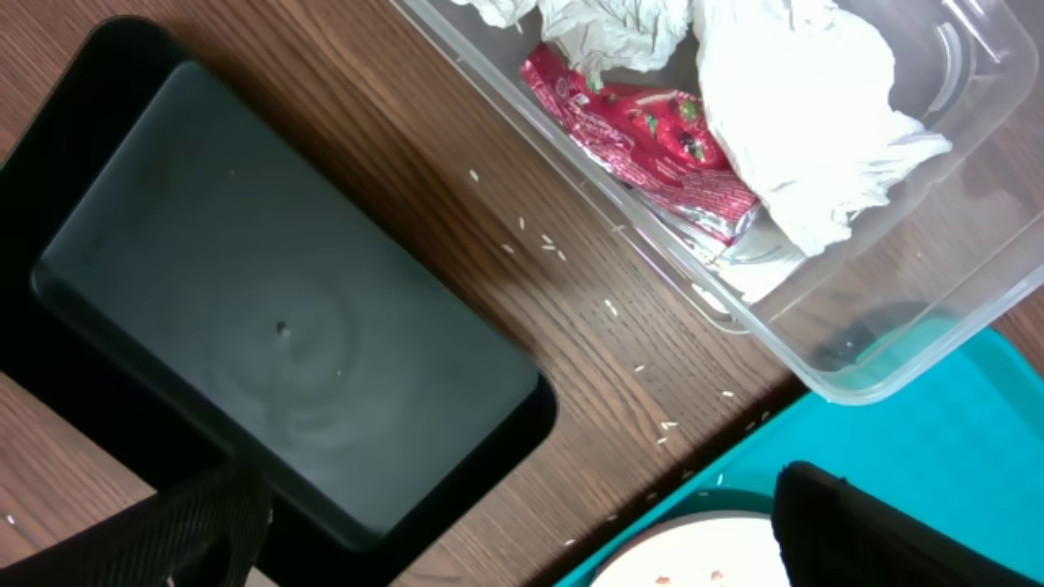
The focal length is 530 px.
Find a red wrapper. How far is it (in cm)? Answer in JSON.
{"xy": [637, 124], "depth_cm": 23.5}
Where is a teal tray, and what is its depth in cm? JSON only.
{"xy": [937, 449], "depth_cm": 29.1}
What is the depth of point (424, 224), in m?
0.280
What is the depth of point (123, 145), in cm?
27.6
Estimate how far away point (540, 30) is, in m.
0.248
